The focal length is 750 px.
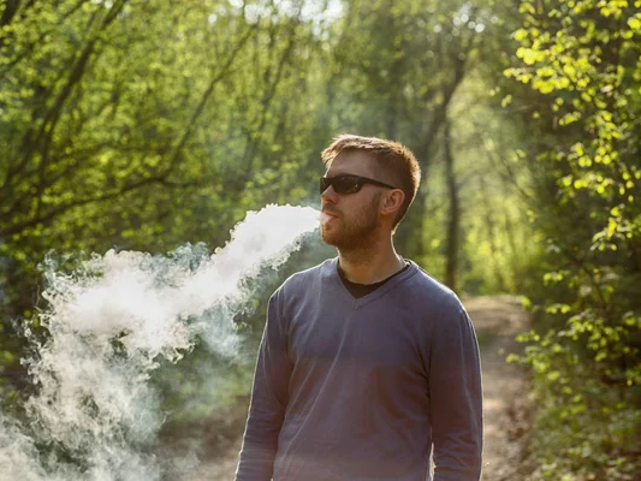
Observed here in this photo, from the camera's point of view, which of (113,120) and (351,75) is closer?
(113,120)

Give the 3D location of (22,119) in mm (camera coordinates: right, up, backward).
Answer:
(-3793, 1538, -9597)

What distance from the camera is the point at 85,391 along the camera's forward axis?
19.3 feet

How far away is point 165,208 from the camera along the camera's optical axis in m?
10.7

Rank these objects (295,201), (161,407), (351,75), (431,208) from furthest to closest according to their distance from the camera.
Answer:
(431,208) > (351,75) > (295,201) > (161,407)

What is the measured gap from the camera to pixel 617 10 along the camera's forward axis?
19.9ft

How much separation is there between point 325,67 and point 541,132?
8.87 meters

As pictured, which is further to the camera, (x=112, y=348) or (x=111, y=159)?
(x=111, y=159)

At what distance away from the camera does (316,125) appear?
663 inches

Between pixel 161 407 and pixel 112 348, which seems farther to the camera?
pixel 161 407

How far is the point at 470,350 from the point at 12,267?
789cm

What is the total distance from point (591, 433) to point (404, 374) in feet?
26.5

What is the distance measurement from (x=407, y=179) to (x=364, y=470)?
1.11 metres

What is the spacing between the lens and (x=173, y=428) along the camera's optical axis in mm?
9784

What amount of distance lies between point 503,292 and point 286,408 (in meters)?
39.6

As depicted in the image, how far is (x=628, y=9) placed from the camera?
676cm

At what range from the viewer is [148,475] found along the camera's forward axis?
7009 mm

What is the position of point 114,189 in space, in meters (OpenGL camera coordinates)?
(-2.99, 0.74, -10.95)

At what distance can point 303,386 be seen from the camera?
2.72m

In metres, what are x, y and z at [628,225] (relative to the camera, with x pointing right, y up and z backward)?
(2.38, 0.12, -5.75)

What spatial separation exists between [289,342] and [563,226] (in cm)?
569

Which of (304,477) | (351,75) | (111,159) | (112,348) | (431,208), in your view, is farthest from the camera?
(431,208)

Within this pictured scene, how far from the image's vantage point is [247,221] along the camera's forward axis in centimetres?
479
